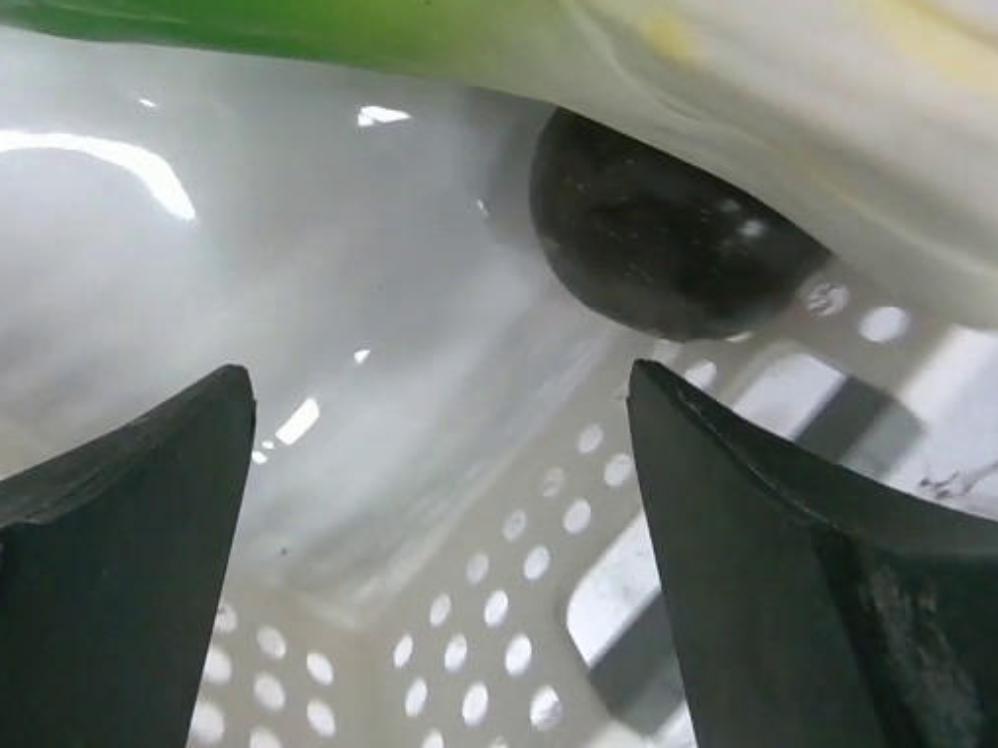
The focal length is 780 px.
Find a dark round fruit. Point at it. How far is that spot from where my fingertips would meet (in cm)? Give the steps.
Where the fingertips would meet: pixel (438, 382), depth ≈ 14.9 cm
Dark round fruit: pixel (654, 245), depth ≈ 15.2 cm
Ahead = object depth - fingertip depth = 15.2 - 14.9 = 0.3 cm
Right of the fingertips ≈ 4.2 cm
Down from the fingertips ≈ -2.6 cm
Straight-line distance = sqrt(ahead^2 + right^2 + down^2) = sqrt(0.3^2 + 4.2^2 + (-2.6)^2) = 4.9 cm
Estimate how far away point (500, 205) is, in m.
0.198
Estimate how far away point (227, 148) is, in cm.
17.9
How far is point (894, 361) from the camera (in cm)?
14.2
